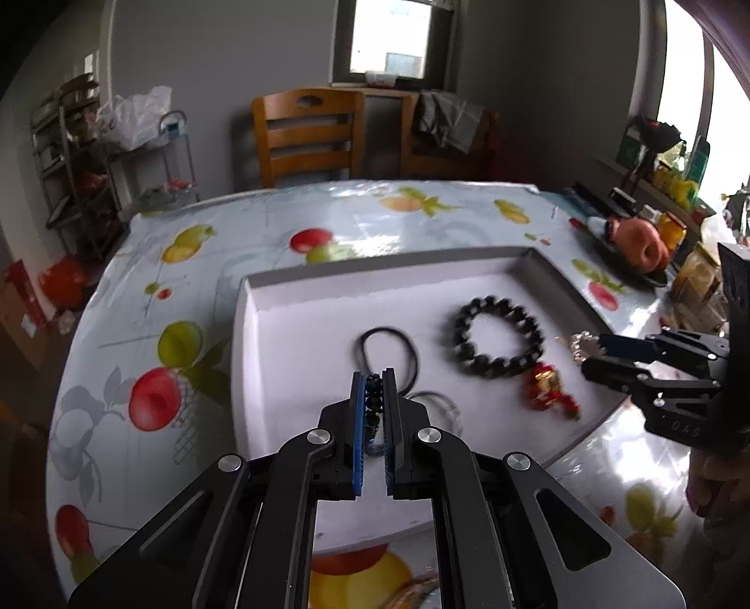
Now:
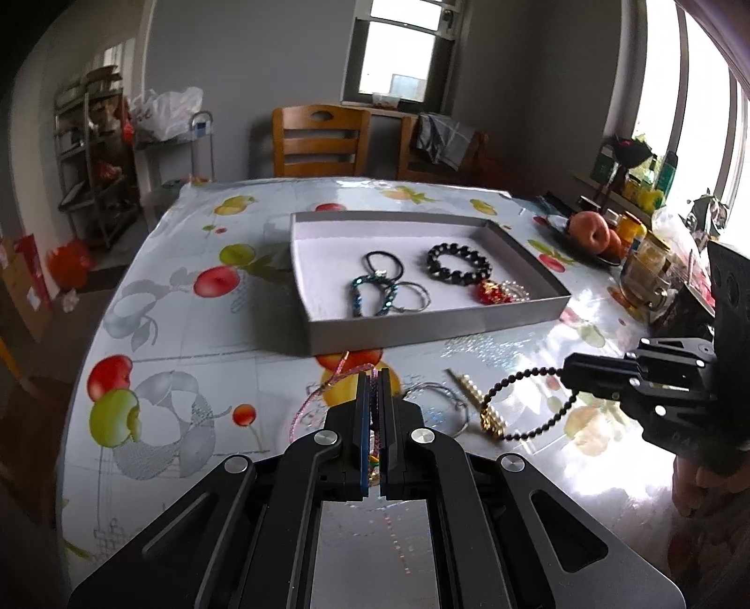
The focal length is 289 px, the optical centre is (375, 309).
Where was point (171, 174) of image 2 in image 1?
[149, 182]
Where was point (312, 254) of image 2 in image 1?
[279, 339]
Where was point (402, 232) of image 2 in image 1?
[415, 279]
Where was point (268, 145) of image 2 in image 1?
[251, 139]
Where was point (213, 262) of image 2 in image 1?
[150, 360]
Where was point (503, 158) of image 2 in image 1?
[515, 137]
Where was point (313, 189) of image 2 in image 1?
[289, 207]
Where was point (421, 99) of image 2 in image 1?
[420, 75]
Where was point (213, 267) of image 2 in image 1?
[150, 371]
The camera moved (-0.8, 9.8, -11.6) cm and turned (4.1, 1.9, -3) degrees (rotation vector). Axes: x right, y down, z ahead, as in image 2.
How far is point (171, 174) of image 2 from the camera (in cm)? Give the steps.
In image 1: (149, 182)
Lens distortion: too large to triangulate
Depth by eye ≈ 95.7 cm
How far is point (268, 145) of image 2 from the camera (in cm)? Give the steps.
In image 1: (251, 139)
Lens distortion: too large to triangulate
Depth by eye ≈ 104.3 cm
